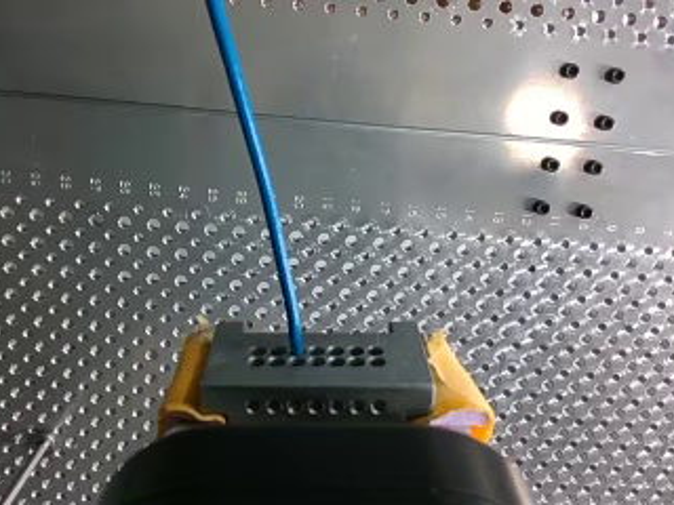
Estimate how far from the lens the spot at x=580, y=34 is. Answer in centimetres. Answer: 42
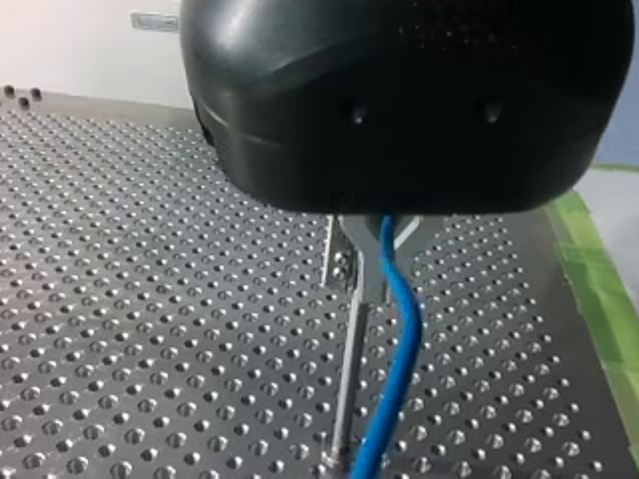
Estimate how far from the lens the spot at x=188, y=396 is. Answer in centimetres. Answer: 32
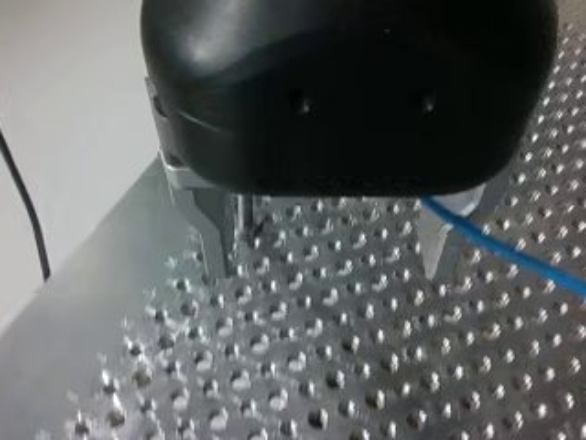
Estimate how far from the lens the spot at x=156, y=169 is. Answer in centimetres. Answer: 33
